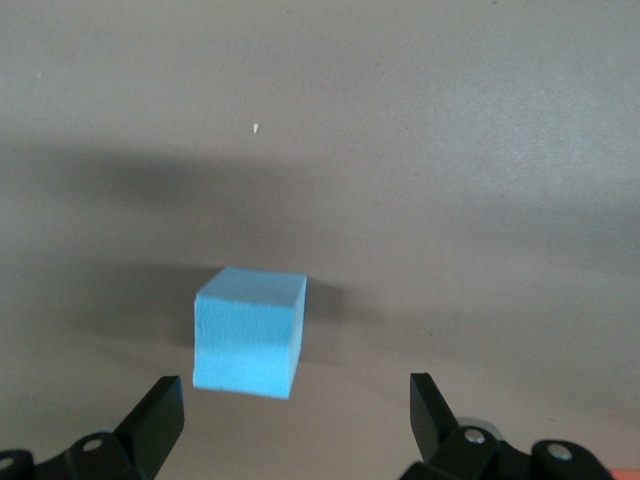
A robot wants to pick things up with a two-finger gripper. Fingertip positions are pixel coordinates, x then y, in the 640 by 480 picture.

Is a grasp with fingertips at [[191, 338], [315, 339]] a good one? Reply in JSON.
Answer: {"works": true}

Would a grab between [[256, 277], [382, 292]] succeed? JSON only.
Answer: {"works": false, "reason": "finger_hits_object"}

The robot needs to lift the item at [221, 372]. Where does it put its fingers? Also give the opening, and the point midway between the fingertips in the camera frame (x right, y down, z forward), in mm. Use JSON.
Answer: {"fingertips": [[185, 332], [326, 317]], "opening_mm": 89, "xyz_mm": [-42, 52, 239]}

